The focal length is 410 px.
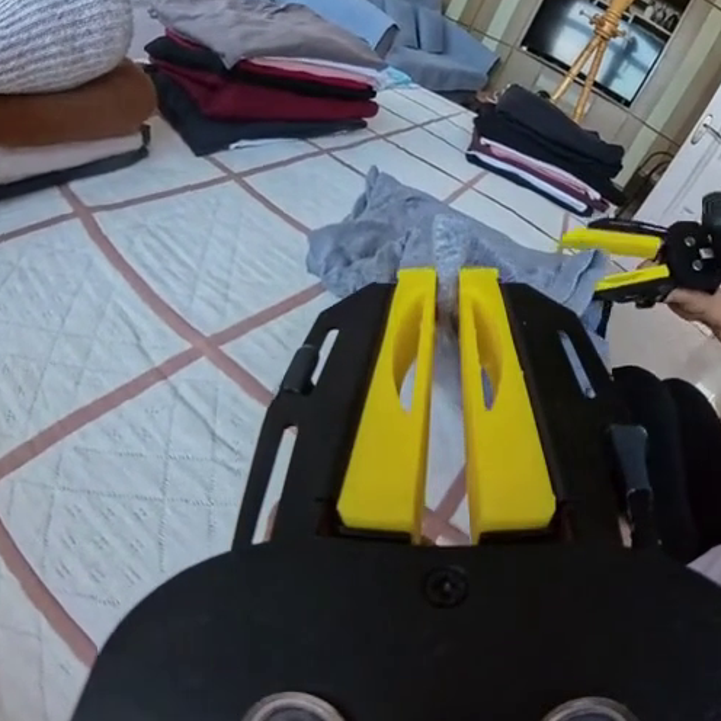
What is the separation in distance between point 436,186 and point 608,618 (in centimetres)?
74.3

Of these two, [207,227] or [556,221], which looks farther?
[556,221]

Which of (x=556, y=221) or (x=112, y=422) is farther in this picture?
(x=556, y=221)

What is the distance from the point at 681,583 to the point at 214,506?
260 mm

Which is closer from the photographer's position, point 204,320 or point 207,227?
point 204,320

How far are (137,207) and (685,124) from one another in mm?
4689

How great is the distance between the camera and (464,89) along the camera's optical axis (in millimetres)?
3113

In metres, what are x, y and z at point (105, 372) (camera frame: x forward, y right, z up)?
(0.289, -0.197, -0.017)

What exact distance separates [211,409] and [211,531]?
0.090 metres

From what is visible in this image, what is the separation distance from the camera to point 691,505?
1.416 ft

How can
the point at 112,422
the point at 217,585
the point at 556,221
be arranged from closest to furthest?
the point at 217,585, the point at 112,422, the point at 556,221

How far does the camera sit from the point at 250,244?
0.431 meters

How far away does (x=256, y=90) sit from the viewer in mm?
512

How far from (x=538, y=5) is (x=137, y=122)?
15.179 feet

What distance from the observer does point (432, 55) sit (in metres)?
2.815

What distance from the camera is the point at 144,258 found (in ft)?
1.209

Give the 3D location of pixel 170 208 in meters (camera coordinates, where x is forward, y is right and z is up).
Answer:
(0.426, -0.224, 0.163)

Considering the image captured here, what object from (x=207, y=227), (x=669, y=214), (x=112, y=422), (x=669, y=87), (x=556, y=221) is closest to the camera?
(x=112, y=422)

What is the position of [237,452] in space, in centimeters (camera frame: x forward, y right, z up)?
(28.4, -8.6, -6.6)

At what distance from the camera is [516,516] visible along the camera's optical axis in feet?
0.211

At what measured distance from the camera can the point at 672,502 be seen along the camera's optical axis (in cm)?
42.3

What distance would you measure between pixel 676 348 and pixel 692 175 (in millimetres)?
1142

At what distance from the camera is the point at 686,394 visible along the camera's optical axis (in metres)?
0.568
